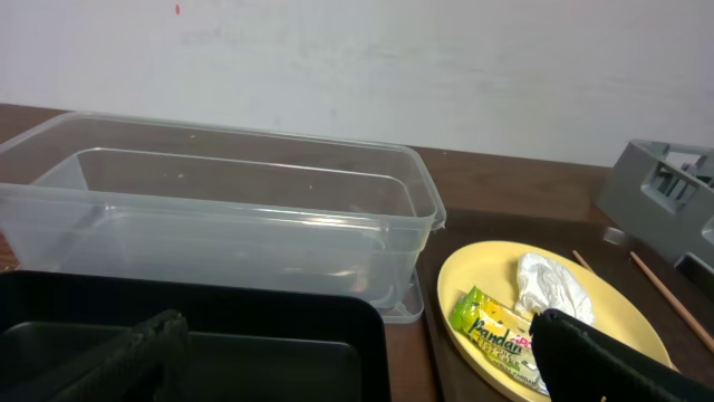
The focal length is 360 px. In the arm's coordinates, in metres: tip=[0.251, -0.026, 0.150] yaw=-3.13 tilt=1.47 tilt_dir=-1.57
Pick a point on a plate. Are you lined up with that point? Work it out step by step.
Plate: at (482, 264)
Going straight down, the gripper lands: below the image
Gap right in the image ≈ 0.151 m
Gap up in the image ≈ 0.220 m
Image right, in the arm's axes = (cos(yaw), sin(yaw)) = (cos(-3.13), sin(-3.13)) = (-1.000, -0.012)
Image up, in the arm's axes = (-sin(yaw), cos(yaw)) = (0.012, -1.000)
Move = gap right × image right + gap up × image up = 0.151 × (-1.000, -0.012) + 0.220 × (0.012, -1.000) = (-0.148, -0.222) m
Goal = tip + move = (0.251, -0.026) + (-0.148, -0.222) = (0.103, -0.248) m
Distance to move = √((-0.148)² + (-0.222)²) = 0.267 m
Lined up (within 0.02 m)? 0.267 ≥ 0.02, so no
